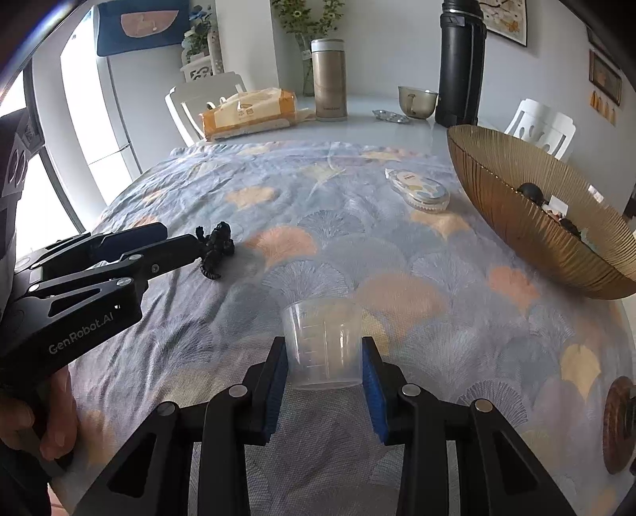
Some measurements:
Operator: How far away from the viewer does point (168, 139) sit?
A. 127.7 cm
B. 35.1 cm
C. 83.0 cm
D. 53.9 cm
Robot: C.
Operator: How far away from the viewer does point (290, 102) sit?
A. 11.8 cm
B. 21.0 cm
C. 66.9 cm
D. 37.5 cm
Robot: D.
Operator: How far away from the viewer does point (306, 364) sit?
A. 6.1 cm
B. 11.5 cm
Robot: B.
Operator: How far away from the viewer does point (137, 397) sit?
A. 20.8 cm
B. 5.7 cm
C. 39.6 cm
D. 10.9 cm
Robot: D.
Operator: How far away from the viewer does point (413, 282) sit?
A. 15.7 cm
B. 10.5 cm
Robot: A.
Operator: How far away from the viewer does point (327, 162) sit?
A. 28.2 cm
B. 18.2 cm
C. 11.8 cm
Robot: A.
